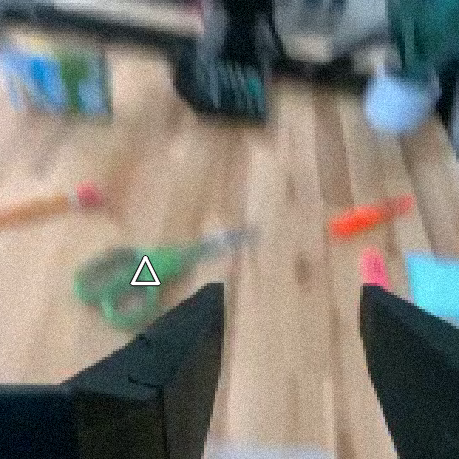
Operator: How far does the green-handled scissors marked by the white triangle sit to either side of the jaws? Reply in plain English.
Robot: The lateral shift required before the jaws line up with the green-handled scissors marked by the white triangle is 11.9 centimeters to the left.
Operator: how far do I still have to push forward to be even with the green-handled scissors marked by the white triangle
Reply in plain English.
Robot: Ignoring sideways offset, the green-handled scissors marked by the white triangle is ahead of the fingertips along the tool axis by 25.8 centimeters.
